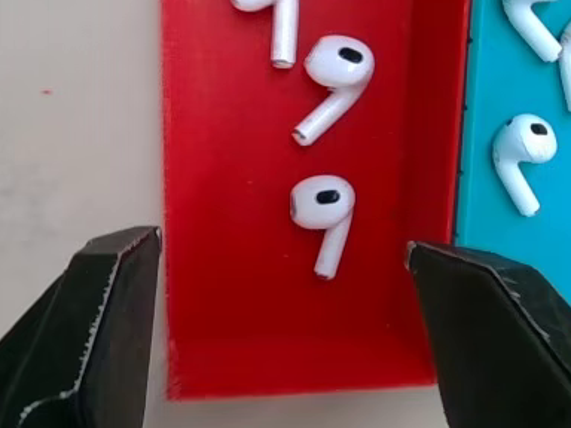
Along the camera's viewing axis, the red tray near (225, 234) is 7in out.
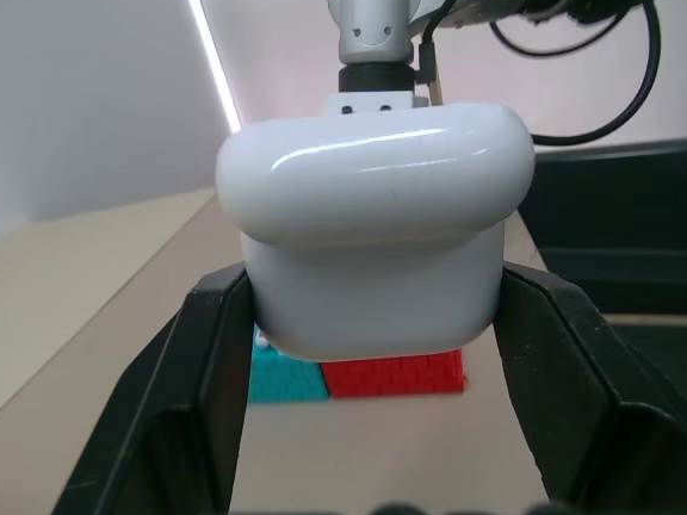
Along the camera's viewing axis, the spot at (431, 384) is 10in out.
